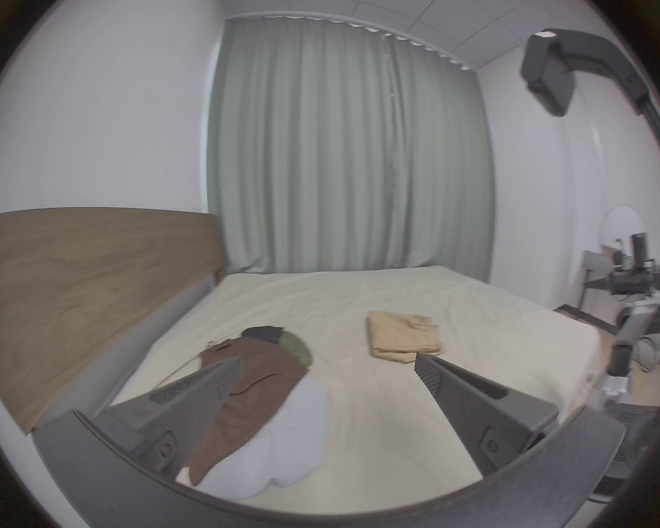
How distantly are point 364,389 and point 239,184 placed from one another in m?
1.427

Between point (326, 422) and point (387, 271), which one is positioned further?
point (387, 271)

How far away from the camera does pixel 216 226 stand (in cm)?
121.7

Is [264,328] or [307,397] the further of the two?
[264,328]

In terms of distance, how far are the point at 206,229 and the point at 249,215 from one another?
331 millimetres

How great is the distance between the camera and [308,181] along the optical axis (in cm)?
133.9

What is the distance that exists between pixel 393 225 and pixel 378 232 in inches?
5.50

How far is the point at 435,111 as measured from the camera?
1344 millimetres

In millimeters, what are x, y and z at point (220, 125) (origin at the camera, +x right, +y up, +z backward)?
(-799, 1027, -1045)

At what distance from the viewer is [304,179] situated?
1316 millimetres

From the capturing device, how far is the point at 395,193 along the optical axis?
146.1 centimetres

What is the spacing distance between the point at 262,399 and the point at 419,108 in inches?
87.62

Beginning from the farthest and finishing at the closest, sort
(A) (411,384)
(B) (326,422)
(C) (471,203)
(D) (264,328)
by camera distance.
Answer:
1. (C) (471,203)
2. (D) (264,328)
3. (A) (411,384)
4. (B) (326,422)

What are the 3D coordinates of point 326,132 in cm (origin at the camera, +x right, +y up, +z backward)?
(-2.3, 102.5, -126.9)

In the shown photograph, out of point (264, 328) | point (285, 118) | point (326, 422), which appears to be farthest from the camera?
point (285, 118)

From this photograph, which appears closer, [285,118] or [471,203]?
[285,118]

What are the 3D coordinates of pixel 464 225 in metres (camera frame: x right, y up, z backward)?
(1.380, 0.396, -1.639)

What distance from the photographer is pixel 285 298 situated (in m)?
0.947

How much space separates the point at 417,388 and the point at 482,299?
81.8 centimetres

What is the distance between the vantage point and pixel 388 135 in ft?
4.444

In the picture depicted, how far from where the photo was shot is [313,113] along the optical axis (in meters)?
1.213

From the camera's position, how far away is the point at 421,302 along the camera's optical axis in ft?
2.935

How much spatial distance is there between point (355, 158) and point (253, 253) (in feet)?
3.582
